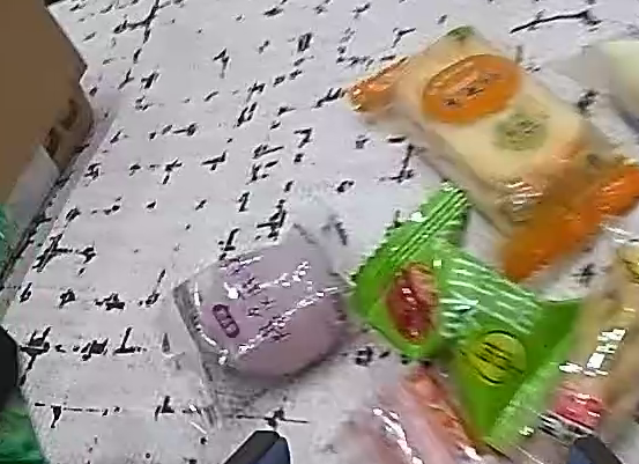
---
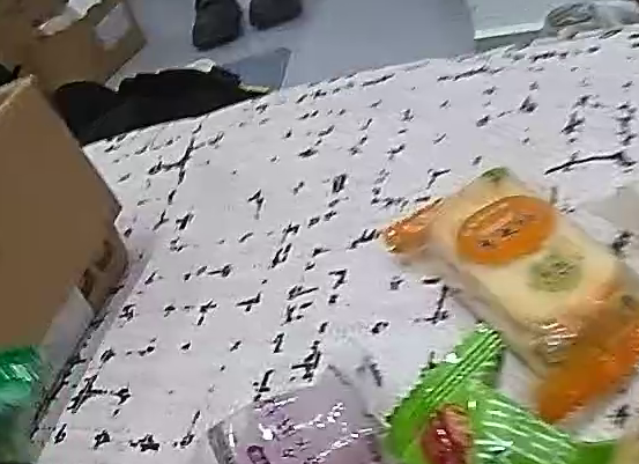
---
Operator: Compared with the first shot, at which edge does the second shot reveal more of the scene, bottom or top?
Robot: top
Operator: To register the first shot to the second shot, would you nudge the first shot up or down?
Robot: down
